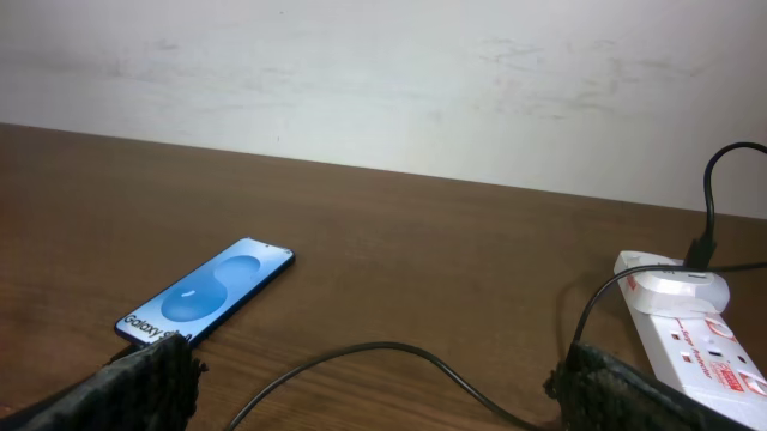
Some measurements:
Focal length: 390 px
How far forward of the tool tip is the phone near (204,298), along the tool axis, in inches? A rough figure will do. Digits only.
8
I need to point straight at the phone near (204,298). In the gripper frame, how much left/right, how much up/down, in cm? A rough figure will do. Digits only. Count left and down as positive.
16, 14
